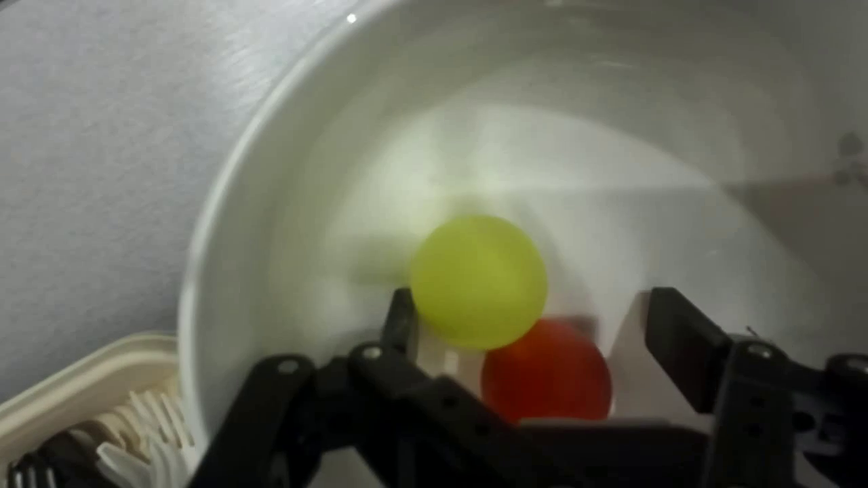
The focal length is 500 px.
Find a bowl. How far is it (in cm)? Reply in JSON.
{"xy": [646, 126], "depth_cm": 14.8}
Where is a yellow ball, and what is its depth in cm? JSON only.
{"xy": [477, 268], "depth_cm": 14.1}
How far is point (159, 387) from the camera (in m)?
0.18
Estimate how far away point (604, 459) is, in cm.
8.7
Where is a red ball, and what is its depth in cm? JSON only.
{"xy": [546, 380], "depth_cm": 14.4}
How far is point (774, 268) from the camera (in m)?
0.15
